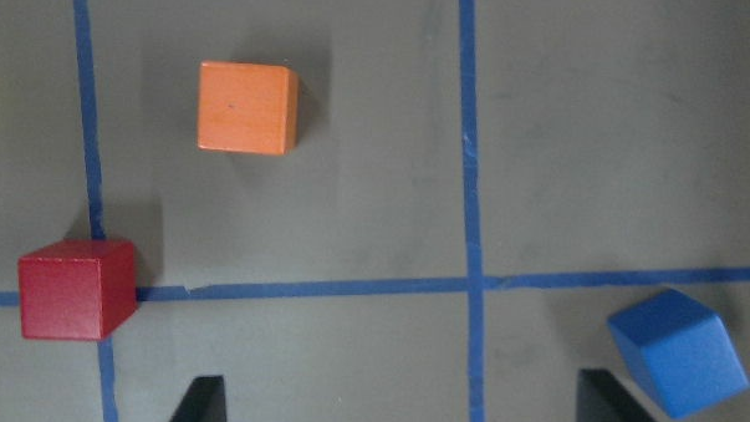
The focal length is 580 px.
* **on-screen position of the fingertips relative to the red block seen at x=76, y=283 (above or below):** below
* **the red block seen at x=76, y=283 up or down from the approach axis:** down
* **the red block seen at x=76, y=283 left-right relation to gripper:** left
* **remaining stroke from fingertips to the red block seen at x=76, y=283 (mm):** 169
